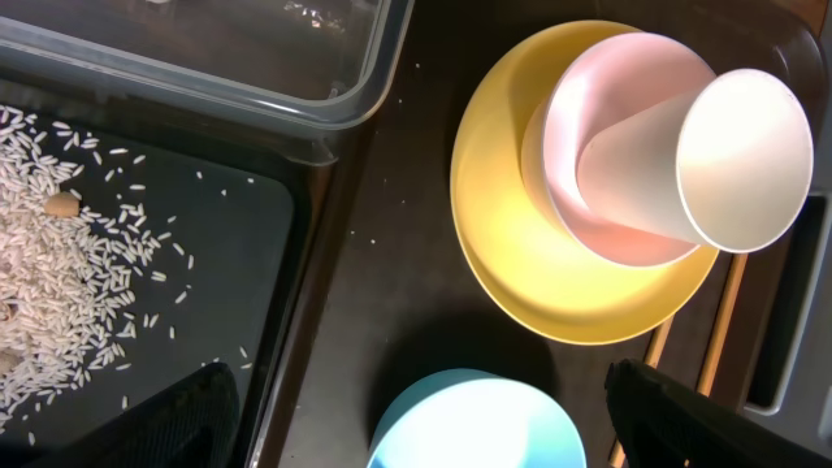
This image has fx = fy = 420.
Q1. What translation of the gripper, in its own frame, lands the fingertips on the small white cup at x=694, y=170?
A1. right 132 mm, up 12 mm, forward 122 mm

